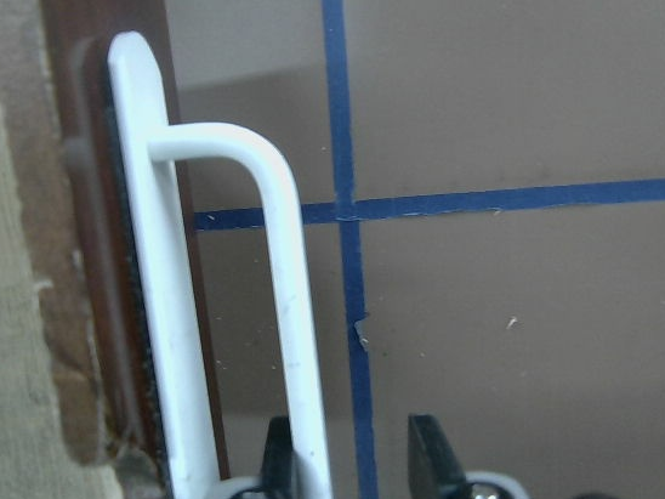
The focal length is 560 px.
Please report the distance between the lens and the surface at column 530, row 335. 27.0cm
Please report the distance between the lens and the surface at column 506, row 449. 27.9cm
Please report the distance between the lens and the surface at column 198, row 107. 27.2cm
